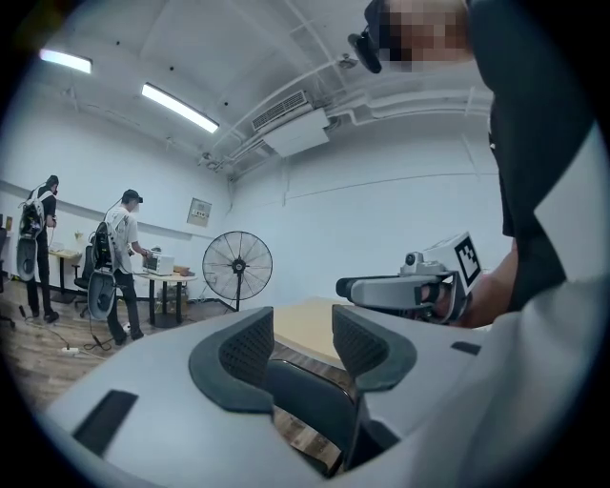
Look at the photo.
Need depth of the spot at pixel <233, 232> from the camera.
1.54 metres.

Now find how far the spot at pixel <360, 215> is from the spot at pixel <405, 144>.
1.18 metres.

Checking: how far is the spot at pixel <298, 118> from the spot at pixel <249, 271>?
2.04 metres.

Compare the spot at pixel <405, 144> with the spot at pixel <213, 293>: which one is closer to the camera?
The spot at pixel <405, 144>.

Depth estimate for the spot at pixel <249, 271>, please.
1.62 metres.

